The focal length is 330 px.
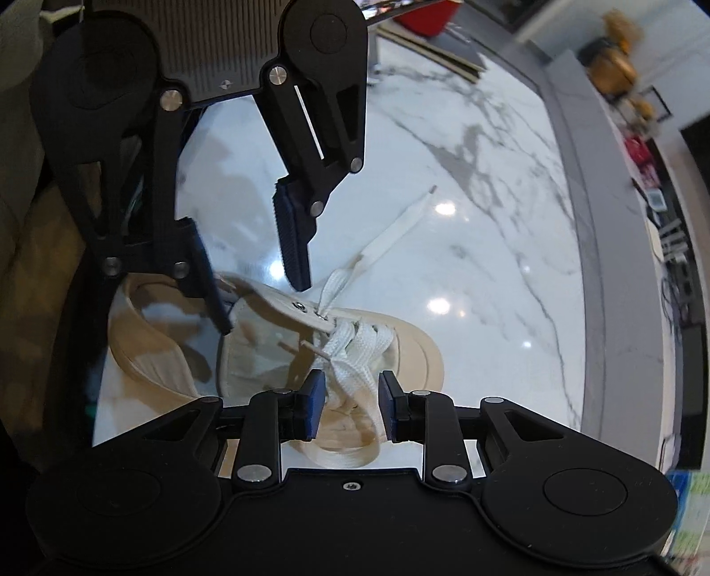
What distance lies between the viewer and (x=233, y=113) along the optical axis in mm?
294

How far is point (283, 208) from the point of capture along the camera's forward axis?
0.14m

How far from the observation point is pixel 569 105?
5.211 feet

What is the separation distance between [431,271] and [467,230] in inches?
3.25

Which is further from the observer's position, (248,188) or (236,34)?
(248,188)

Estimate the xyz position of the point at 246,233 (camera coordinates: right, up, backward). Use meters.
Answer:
(-0.091, 0.047, -0.270)

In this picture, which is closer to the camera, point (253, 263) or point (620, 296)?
point (253, 263)

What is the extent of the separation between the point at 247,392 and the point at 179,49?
7.21 inches

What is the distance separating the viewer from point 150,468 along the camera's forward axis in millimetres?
49

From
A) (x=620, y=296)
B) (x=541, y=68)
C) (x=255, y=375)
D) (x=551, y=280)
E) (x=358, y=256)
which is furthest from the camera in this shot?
(x=541, y=68)

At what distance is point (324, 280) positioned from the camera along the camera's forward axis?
0.29 metres

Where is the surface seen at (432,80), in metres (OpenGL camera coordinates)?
(0.121, 0.325, -0.439)

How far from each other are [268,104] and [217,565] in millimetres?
132

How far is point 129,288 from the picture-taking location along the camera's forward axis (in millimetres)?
144

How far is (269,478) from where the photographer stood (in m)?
0.06

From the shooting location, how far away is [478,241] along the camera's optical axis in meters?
0.38

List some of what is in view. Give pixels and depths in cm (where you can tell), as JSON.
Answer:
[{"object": "bunched white lace", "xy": [350, 354]}, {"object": "beige canvas shoe", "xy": [412, 350], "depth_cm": 23.2}]

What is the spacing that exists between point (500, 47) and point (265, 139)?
225.3cm
